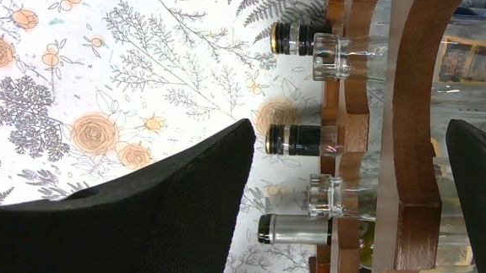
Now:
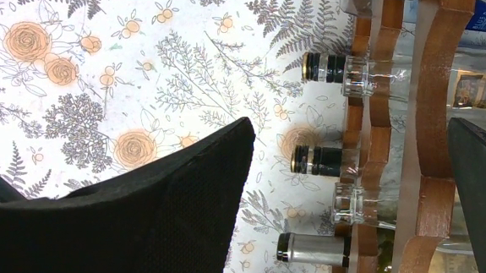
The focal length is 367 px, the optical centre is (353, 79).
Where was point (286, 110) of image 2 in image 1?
[260, 84]
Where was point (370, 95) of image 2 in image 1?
[345, 79]
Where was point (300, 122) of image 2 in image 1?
[276, 97]
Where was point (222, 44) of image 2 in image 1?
[181, 13]
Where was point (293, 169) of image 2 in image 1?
[269, 150]
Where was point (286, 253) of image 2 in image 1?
[268, 236]
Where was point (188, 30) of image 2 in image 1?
out of view
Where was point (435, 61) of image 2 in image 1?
[419, 52]
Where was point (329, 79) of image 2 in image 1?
[301, 51]
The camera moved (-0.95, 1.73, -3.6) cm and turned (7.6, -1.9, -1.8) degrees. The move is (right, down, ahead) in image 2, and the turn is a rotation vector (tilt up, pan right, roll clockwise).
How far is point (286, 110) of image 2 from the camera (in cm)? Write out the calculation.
Match in image 1: (260, 84)
Lens distortion: small
Corrected for the turn = (260, 84) rotated by (-7.6, 1.9, 1.8) degrees = (271, 130)
Disparity in y = 130 - 110 = 20 px
Pixels from centre = 130 - 79 = 51 px
Depth = (focal length * move down - pixels from centre * move ahead) / disparity = (367 * 1.73 - 51 * (-3.6)) / 20 = (634.91 - (-183.6)) / 20 = 818.51 / 20 = 40.9 cm
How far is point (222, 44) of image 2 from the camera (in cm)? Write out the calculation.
Match in image 1: (181, 13)
Lens distortion: small
Corrected for the turn = (181, 13) rotated by (-7.6, 1.9, 1.8) degrees = (199, 58)
Disparity in x = 199 - 222 = -23 px
Pixels from centre = 199 - 353 = -154 px
Depth = (focal length * move right - pixels from centre * move ahead) / disparity = (367 * (-0.95) - (-154) * (-3.6)) / (-23) = (-348.65 - 554.4) / (-23) = -903.05 / (-23) = 39.3 cm
